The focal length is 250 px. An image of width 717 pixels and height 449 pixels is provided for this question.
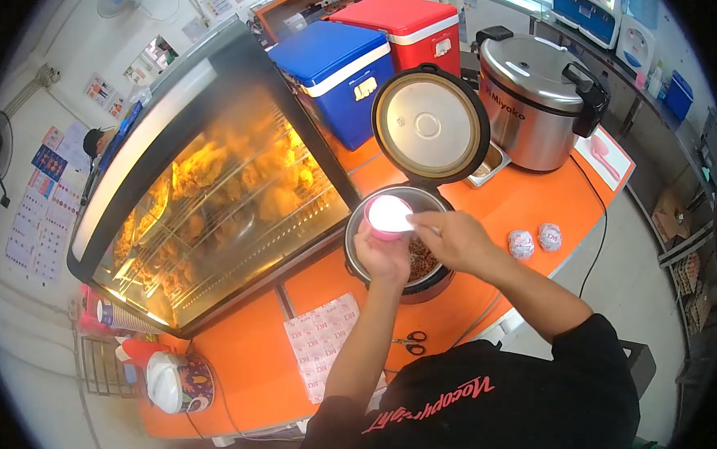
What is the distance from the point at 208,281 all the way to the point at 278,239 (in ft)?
1.086

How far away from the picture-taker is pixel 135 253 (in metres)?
0.535

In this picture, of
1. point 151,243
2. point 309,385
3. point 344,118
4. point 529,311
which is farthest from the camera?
point 344,118

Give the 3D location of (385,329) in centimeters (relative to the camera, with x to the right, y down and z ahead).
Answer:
(4.6, 17.6, 39.2)

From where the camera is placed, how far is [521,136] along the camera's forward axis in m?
0.608

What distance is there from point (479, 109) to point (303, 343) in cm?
77.3

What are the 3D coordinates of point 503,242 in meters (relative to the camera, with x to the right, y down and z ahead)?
(0.503, 0.062, 0.759)

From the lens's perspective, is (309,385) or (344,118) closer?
(309,385)

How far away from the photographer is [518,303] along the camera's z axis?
0.294m

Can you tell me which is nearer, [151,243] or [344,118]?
[151,243]

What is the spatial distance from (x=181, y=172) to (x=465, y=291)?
0.839 metres

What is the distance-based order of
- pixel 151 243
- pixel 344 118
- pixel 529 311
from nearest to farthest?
1. pixel 529 311
2. pixel 151 243
3. pixel 344 118

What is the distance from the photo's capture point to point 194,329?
2.366ft

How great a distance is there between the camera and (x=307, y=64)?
2.159 feet

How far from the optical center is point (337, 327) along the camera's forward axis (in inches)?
27.42

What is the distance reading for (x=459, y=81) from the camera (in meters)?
0.383

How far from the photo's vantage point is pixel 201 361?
2.410ft

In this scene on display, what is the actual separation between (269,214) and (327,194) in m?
0.184

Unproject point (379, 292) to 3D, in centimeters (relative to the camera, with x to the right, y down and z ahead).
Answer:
(3.4, 11.3, 40.2)

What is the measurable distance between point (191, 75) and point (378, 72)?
1.845 feet

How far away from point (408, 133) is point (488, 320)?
52.6 centimetres

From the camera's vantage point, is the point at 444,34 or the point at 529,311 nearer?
the point at 529,311

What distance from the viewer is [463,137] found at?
45.7cm
